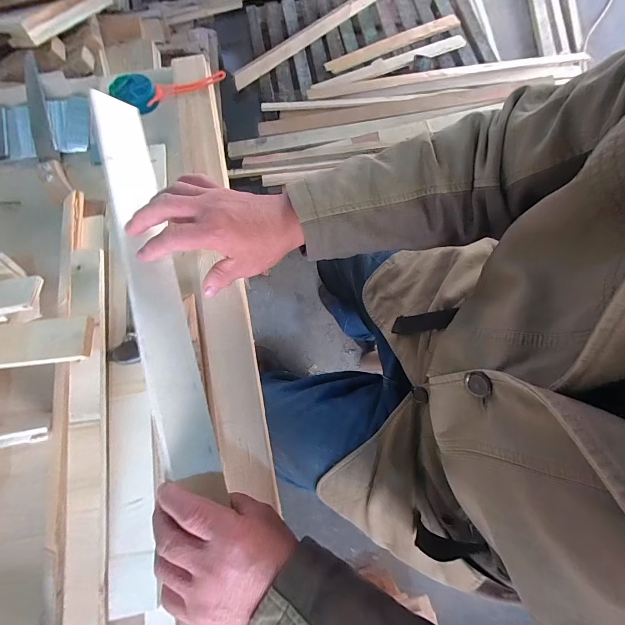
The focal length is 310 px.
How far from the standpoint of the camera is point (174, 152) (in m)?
0.534

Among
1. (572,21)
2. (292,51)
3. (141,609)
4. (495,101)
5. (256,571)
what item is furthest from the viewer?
(572,21)

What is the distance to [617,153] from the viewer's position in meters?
0.176

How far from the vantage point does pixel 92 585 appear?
0.335 m

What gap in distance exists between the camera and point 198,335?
44.2 cm

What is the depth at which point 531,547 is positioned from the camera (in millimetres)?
184

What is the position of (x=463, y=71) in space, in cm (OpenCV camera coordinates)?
(56.3, -89.6, 117.1)

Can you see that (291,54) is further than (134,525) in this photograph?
Yes

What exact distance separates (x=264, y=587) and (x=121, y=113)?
0.513 metres

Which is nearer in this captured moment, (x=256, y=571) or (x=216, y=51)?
(x=256, y=571)

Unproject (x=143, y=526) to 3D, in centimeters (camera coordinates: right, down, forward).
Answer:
(-19.4, 24.6, 36.2)

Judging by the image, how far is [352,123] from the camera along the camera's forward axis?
1098 mm

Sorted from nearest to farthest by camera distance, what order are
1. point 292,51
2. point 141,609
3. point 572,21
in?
point 141,609, point 292,51, point 572,21

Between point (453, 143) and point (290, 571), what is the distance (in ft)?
1.381

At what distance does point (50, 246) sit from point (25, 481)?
34.3cm

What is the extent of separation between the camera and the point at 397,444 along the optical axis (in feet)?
1.311

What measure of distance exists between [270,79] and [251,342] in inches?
47.89

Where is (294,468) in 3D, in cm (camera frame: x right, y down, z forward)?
(-2.8, 23.6, 47.4)

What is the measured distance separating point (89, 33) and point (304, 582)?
1.328m

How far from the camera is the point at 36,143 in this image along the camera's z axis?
1.785 ft

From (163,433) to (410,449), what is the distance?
0.935ft

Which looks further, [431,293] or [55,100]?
[55,100]

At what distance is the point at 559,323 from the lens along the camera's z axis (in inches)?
9.08
